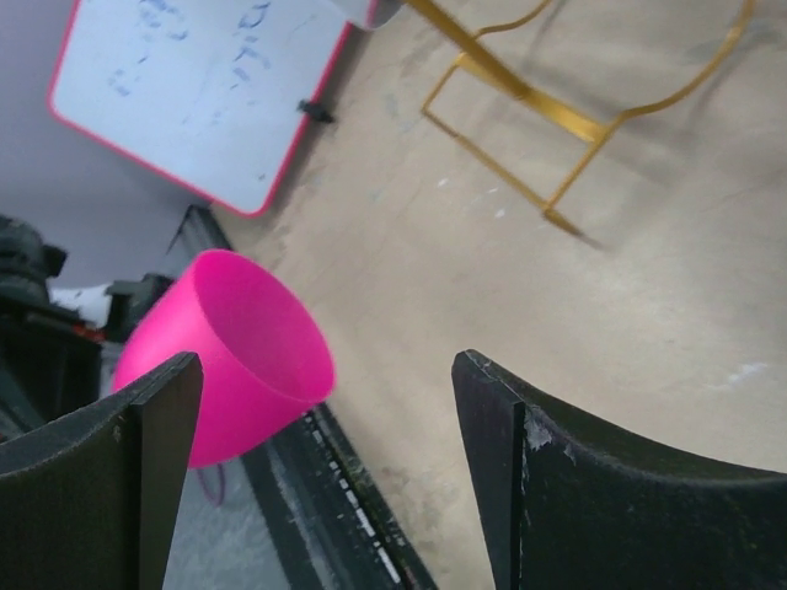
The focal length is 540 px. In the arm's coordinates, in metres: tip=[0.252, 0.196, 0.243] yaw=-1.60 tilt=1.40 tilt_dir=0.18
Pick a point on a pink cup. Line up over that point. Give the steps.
Pink cup: pixel (229, 316)
Spot straight below the gripper: (659, 438)
Error right in the image ~ -0.098 m
Error up in the image ~ 0.048 m
Image right, in the arm's axes = (cos(yaw), sin(yaw)) = (cos(-1.60), sin(-1.60)) = (-0.029, -1.000)
Image up, in the arm's axes = (-sin(yaw), cos(yaw)) = (1.000, -0.029)
Move = error right * image right + error up * image up = -0.098 * (-0.029, -1.000) + 0.048 * (1.000, -0.029) = (0.051, 0.097) m
Target = tip + move = (0.252, 0.196) + (0.051, 0.097) = (0.303, 0.293) m
Length of the move = sqrt(0.051**2 + 0.097**2) = 0.110 m
Lined up before the move (within 0.02 m)? 0.110 >= 0.02, so no
